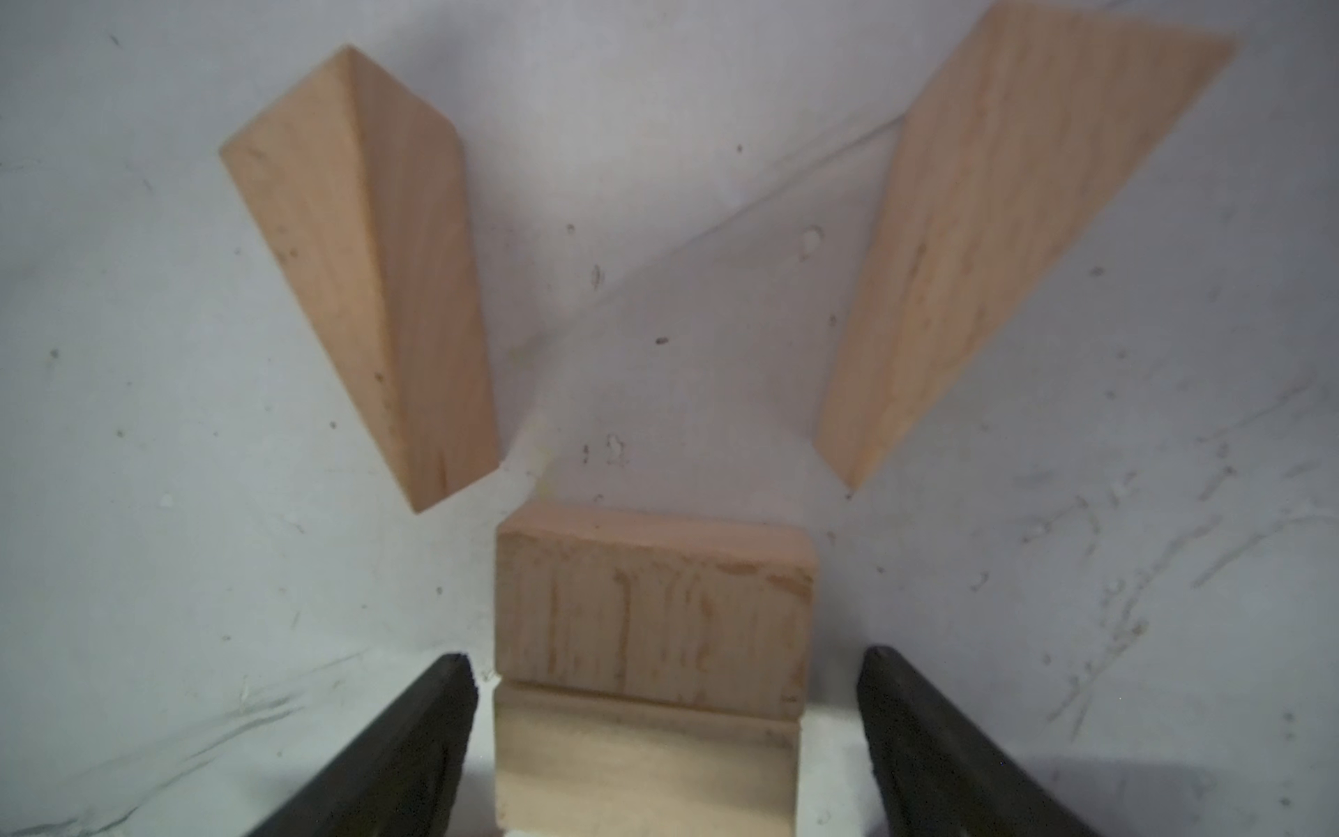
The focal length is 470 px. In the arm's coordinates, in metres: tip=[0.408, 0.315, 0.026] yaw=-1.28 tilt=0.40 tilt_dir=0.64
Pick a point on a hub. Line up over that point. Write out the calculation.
Hub: pixel (651, 609)
Going straight down, the gripper lands at: (664, 679)
Offset right in the image ≈ -0.001 m
Offset up in the image ≈ 0.017 m
Image right, in the arm's axes = (cos(yaw), sin(yaw)) = (cos(-1.28), sin(-1.28)) = (0.287, -0.958)
Image up, in the arm's axes = (-sin(yaw), cos(yaw)) = (0.958, 0.287)
Move = offset right * image right + offset up * image up = -0.001 * (0.287, -0.958) + 0.017 * (0.958, 0.287) = (0.016, 0.006) m
Goal = tip + move = (0.408, 0.315) + (0.016, 0.006) = (0.424, 0.321) m
Distance to move = sqrt(0.016^2 + 0.006^2) = 0.017 m
Already lined up (within 0.02 m)? 0.017 < 0.02, so yes
